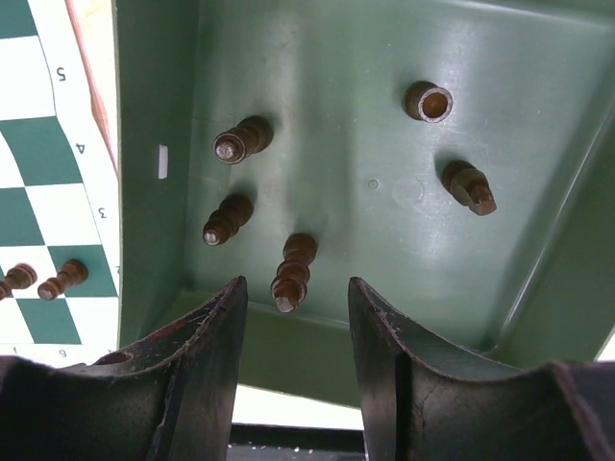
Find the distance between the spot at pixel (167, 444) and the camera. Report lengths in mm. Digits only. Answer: 64
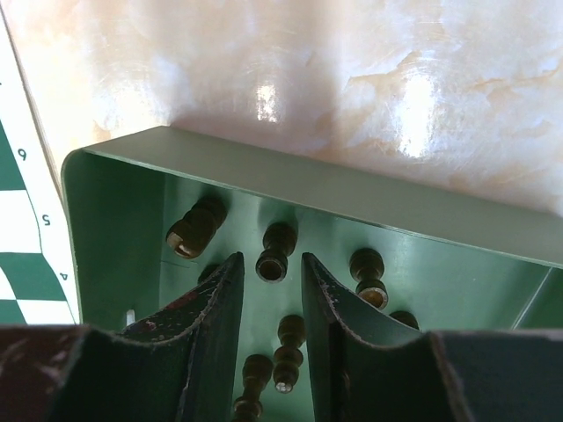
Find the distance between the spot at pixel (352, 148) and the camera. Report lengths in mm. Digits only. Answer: 153
